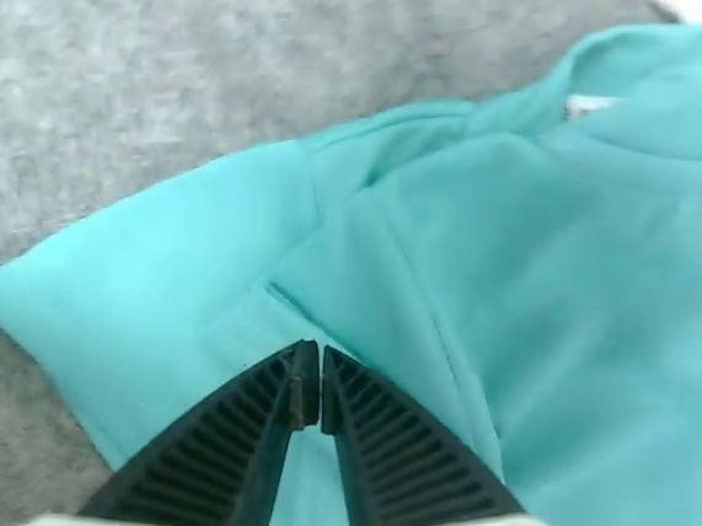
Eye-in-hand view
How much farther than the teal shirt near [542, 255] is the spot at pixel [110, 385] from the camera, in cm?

2.6 centimetres

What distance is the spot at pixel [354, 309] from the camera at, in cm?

15.0 centimetres

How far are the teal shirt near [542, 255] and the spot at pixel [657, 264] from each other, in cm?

2.7 centimetres

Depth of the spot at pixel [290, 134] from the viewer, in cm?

15.3 centimetres

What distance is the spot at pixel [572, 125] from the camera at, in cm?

13.9 centimetres

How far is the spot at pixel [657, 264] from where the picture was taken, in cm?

13.8 centimetres

